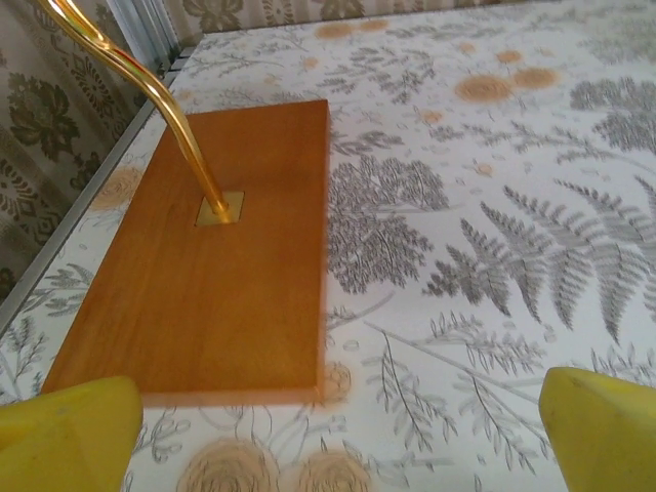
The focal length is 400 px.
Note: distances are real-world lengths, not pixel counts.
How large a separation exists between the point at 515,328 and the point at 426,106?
0.611ft

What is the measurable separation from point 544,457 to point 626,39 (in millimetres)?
344

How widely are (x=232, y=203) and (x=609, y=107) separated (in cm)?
26.1

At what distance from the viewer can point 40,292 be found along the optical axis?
22.9 cm

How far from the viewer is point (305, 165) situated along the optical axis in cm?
25.0

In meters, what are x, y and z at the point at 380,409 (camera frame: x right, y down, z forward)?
(0.020, 0.067, 0.164)

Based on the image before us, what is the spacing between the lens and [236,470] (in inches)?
6.15

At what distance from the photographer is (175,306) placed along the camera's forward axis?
0.19 m

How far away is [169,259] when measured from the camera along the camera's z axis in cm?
21.0

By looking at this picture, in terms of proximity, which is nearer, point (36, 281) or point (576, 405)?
point (576, 405)

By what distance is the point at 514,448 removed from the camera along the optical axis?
149 mm

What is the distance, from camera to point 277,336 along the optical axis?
0.17m

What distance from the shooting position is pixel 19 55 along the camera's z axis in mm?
317

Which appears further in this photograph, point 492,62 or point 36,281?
point 492,62

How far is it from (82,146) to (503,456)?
1.357 feet

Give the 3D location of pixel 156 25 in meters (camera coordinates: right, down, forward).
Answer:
(-0.197, -0.250, 0.445)

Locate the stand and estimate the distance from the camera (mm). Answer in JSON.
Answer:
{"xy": [206, 267], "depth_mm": 204}

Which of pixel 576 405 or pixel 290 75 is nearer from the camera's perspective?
pixel 576 405
